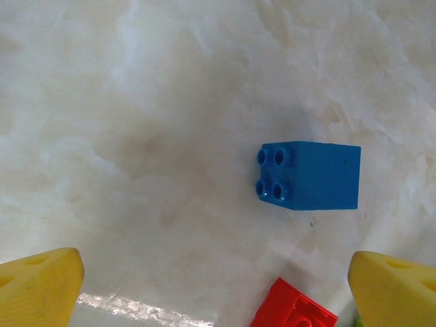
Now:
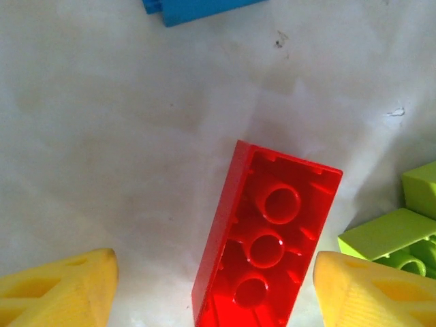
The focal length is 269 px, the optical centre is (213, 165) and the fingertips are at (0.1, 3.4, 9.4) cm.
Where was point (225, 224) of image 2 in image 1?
out of view
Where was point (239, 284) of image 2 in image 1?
out of view
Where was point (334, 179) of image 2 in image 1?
[332, 321]
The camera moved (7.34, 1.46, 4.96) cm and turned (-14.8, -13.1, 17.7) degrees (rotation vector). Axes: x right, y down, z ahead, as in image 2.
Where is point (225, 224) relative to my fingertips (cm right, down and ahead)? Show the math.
In image 1: out of view, so can't triangulate
Depth ≈ 8.5 cm
Right of the camera = (x − centre x) × depth ÷ focal length = (225 − 213) × 8.5 ÷ 269 = 0.4 cm
Down from the camera = (y − centre y) × depth ÷ focal length = (224 − 165) × 8.5 ÷ 269 = 1.9 cm
From the fingertips = (right, down, depth) − fingertips = (0.4, 1.9, 8.5) − (0.1, 3.4, 9.4) = (0.3, -1.5, -0.9) cm
If I closed now, would that point be between the fingertips? maybe
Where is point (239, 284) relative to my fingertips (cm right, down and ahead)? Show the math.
In image 1: out of view, so can't triangulate
Depth ≈ 9.2 cm
Right of the camera = (x − centre x) × depth ÷ focal length = (239 − 213) × 9.2 ÷ 269 = 0.9 cm
Down from the camera = (y − centre y) × depth ÷ focal length = (284 − 165) × 9.2 ÷ 269 = 4.1 cm
From the fingertips = (right, down, depth) − fingertips = (0.9, 4.1, 9.2) − (0.1, 3.4, 9.4) = (0.8, 0.7, -0.2) cm
If I closed now, would that point be between the fingertips? yes
